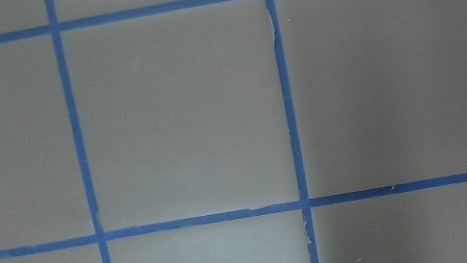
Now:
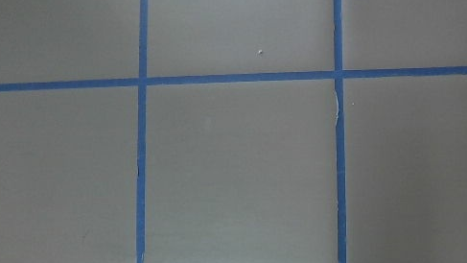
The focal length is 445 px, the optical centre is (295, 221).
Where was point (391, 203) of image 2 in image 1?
[345, 121]
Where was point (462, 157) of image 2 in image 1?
[413, 62]
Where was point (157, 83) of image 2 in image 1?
[71, 27]
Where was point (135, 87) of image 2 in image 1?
[49, 36]
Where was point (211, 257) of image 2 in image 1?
[169, 206]
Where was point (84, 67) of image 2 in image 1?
out of view
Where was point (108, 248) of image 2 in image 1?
[61, 212]
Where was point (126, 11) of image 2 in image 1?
out of view
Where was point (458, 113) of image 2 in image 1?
[404, 13]
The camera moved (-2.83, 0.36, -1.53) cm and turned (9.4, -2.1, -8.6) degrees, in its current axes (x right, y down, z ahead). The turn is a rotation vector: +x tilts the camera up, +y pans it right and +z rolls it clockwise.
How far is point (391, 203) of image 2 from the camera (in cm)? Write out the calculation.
Match in image 1: (345, 121)
Lens distortion: small
With the camera's turn undone = (345, 121) rotated by (-9.4, 2.1, 8.6) degrees = (369, 205)
Disparity in x = 369 - 391 = -22 px
Pixels from centre = 369 - 295 = 74 px
Depth = (focal length · move right - pixels from centre · move ahead) / disparity = (445 · (-2.83) - 74 · (-1.53)) / (-22) = (-1259.35 - (-113.22)) / (-22) = -1146.13 / (-22) = 52.1 cm
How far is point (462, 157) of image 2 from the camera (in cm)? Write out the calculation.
Match in image 1: (413, 62)
Lens distortion: small
With the camera's turn undone = (413, 62) rotated by (-9.4, 2.1, 8.6) degrees = (442, 159)
Disparity in x = 442 - 462 = -20 px
Pixels from centre = 442 - 295 = 147 px
Depth = (focal length · move right - pixels from centre · move ahead) / disparity = (445 · (-2.83) - 147 · (-1.53)) / (-20) = (-1259.35 - (-224.91)) / (-20) = -1034.44 / (-20) = 51.7 cm
